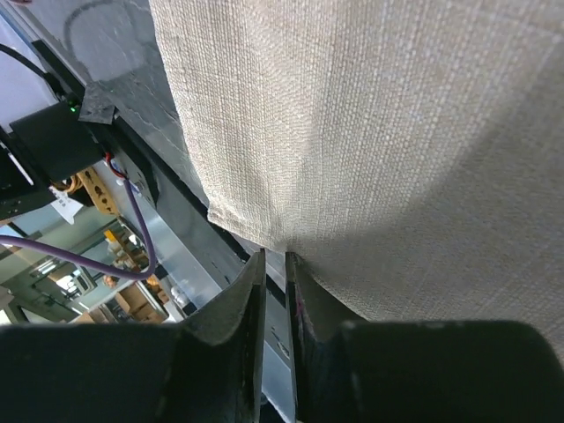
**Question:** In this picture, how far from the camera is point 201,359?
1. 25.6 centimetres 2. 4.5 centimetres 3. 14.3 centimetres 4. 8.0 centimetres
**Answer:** 2. 4.5 centimetres

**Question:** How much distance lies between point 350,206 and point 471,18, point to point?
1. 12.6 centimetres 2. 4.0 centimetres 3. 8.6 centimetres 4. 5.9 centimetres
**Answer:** 4. 5.9 centimetres

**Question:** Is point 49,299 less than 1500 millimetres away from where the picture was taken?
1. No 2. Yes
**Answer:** 1. No

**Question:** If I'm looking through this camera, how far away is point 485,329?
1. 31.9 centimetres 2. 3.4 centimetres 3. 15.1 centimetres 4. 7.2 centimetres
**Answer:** 2. 3.4 centimetres

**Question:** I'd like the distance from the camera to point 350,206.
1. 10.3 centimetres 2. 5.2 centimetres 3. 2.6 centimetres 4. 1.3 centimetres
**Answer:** 1. 10.3 centimetres

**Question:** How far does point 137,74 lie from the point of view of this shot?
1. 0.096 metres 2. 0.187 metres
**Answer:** 2. 0.187 metres

